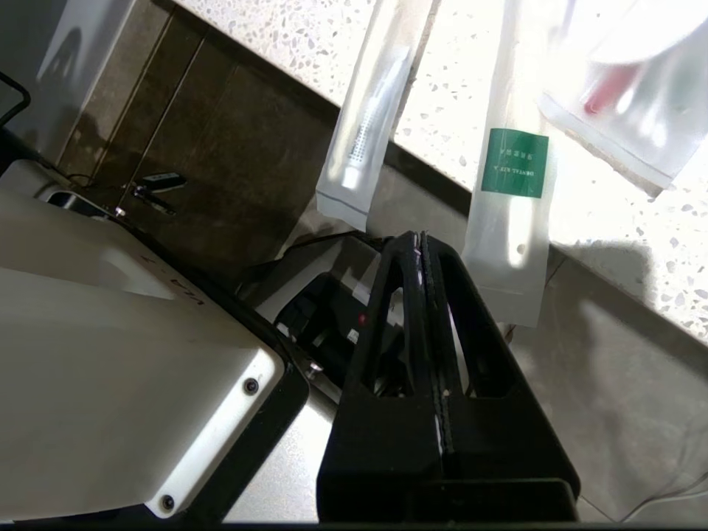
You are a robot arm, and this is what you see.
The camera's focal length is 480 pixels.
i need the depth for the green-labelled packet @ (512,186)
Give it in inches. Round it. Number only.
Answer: 8
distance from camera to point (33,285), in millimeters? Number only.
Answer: 203
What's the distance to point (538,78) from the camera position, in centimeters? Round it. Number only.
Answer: 21
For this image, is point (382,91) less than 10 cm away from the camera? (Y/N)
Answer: N.
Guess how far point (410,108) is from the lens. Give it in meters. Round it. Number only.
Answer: 0.24
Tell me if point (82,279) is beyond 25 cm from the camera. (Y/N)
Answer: Y.
